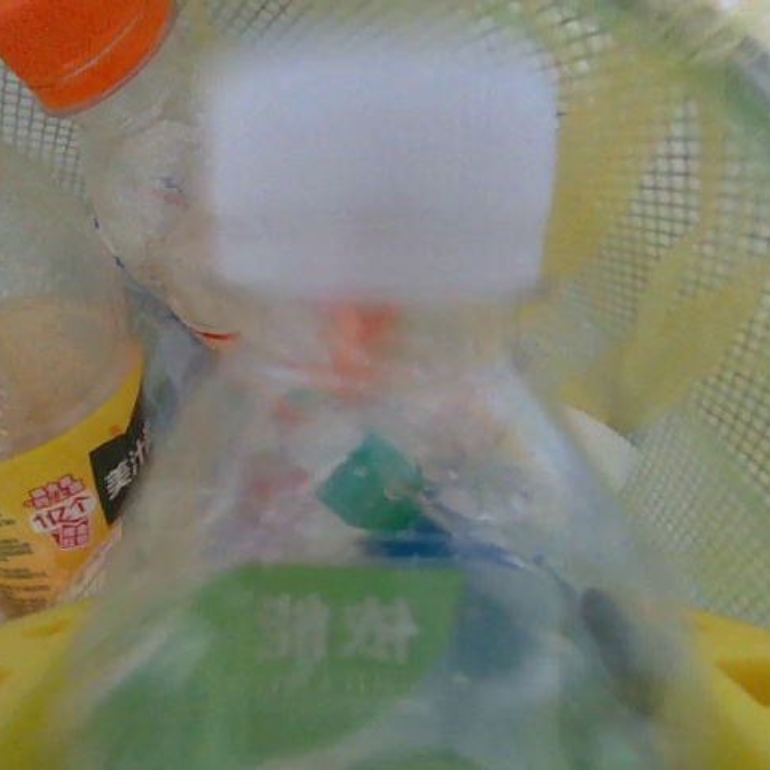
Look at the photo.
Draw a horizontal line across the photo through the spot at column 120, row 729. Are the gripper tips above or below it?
above
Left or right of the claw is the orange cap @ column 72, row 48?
left
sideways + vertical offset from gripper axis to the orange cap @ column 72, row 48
left 4.8 cm and up 7.7 cm
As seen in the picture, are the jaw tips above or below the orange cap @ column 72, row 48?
below
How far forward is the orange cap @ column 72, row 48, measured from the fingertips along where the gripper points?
5.0 cm
